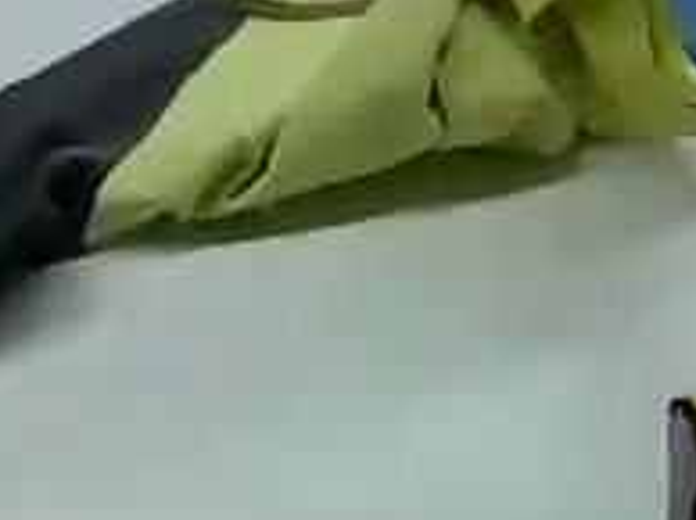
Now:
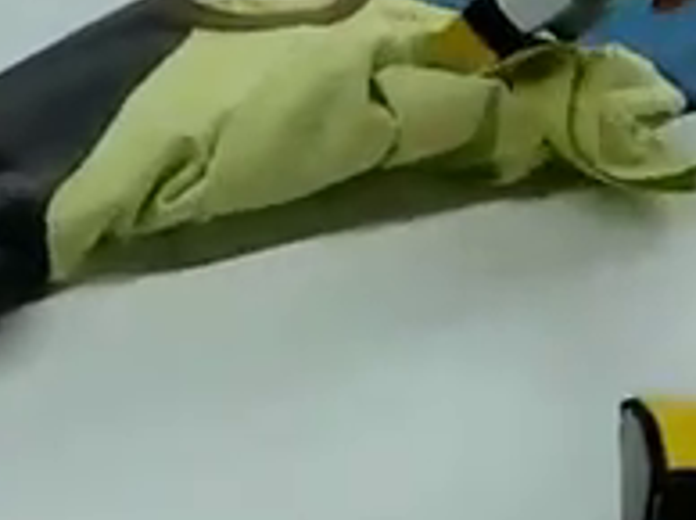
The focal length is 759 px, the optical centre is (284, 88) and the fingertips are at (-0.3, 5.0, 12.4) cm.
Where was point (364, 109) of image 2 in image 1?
[415, 92]
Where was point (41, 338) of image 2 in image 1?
[91, 315]
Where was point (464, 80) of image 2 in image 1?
[512, 61]
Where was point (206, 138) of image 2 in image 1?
[263, 131]
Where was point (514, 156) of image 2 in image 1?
[559, 141]
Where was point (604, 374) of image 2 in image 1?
[641, 360]
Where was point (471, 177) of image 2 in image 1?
[518, 161]
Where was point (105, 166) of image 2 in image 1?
[162, 149]
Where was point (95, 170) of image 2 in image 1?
[151, 152]
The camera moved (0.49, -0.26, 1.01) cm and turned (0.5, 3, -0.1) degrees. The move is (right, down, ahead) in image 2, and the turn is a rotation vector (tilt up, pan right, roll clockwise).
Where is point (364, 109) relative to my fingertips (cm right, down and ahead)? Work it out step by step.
In image 1: (415, 92)
Lens distortion: small
With the camera's turn undone = (415, 92) rotated by (-0.5, -3, 0.1) degrees = (374, 99)
Disparity in x = 374 - 364 = 10 px
Pixels from centre = 374 - 284 = 90 px
Depth = (focal length × move right - pixels from centre × move ahead) / disparity = (759 × 0.49 - 90 × 1.01) / 10 = (371.91 - 90.9) / 10 = 281.01 / 10 = 28.1 cm
Right of the camera = (x - centre x) × depth / focal length = (364 - 284) × 28.1 / 759 = 3.0 cm
Down from the camera = (y - centre y) × depth / focal length = (109 - 88) × 28.1 / 759 = 0.8 cm
From the fingertips = (right, down, depth) - fingertips = (3.0, 0.8, 28.1) - (-0.3, 5.0, 12.4) = (3.3, -4.2, 15.7) cm
Between the fingers? no
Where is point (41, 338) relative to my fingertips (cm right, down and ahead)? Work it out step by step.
In image 1: (91, 315)
Lens distortion: too large to triangulate
Estimated depth ≈ 22.6 cm
Right of the camera ≈ -7.8 cm
Down from the camera ≈ 8.1 cm
From the fingertips = (right, down, depth) - fingertips = (-7.8, 8.1, 22.6) - (-0.3, 5.0, 12.4) = (-7.5, 3.1, 10.2) cm
Between the fingers? no
